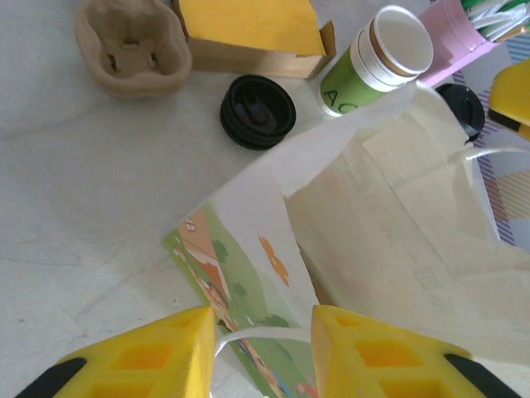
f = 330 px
**Question:** quick one: does the round black lid seen at (257, 110) move right or left to get to the takeout coffee cup seen at (377, 62)?
**Answer:** right

**Question:** Can you tell me whether moving the gripper 60cm forward would leave its fingertips short of the takeout coffee cup seen at (377, 62)? True or false?
**Answer:** false

